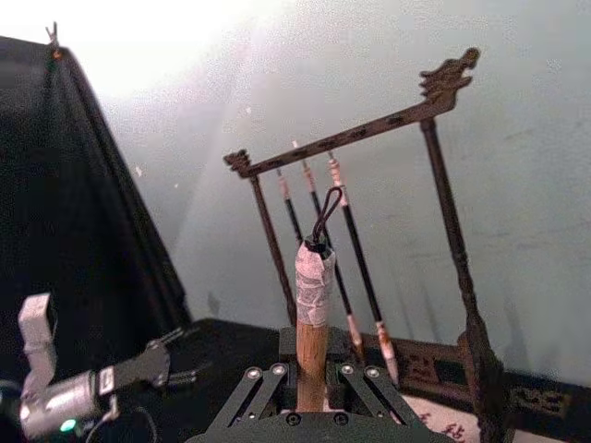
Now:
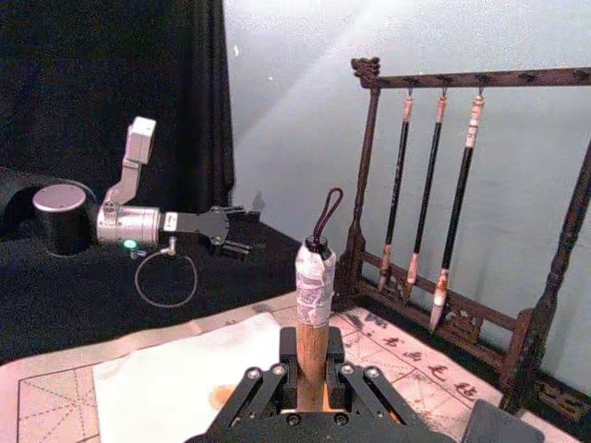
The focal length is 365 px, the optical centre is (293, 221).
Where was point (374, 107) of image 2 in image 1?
[259, 193]
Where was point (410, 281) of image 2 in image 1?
[357, 343]
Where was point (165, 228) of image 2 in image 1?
[102, 391]
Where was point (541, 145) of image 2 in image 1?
[414, 170]
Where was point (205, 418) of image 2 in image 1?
out of view
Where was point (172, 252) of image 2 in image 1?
[115, 415]
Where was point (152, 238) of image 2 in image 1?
[90, 408]
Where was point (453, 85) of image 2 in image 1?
[308, 155]
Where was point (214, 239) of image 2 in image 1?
[156, 379]
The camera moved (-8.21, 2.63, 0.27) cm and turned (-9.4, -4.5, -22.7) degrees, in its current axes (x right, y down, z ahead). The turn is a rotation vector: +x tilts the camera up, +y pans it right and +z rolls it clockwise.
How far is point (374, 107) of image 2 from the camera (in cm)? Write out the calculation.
Same point in image 1: (259, 193)
Lens distortion: small
With the camera's turn undone = (259, 193) rotated by (9.4, 4.5, 22.7) degrees = (312, 127)
Shift in x = 312 − 374 = -62 px
Pixels from centre = 312 − 293 = 19 px
Depth = (focal length × move right − pixels from centre × move ahead) ÷ shift = (365 × (-8.21) − 19 × 0.27) ÷ (-62) = (-2996.65 − 5.13) ÷ (-62) = -3001.78 ÷ (-62) = 48.4 cm
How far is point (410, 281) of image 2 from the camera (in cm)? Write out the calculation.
Same point in image 1: (357, 343)
Lens distortion: small
With the camera's turn undone = (357, 343) rotated by (9.4, 4.5, 22.7) degrees = (344, 302)
Shift in x = 344 − 410 = -66 px
Pixels from centre = 344 − 293 = 51 px
Depth = (focal length × move right − pixels from centre × move ahead) ÷ shift = (365 × (-8.21) − 51 × 0.27) ÷ (-66) = (-2996.65 − 13.77) ÷ (-66) = -3010.42 ÷ (-66) = 45.6 cm
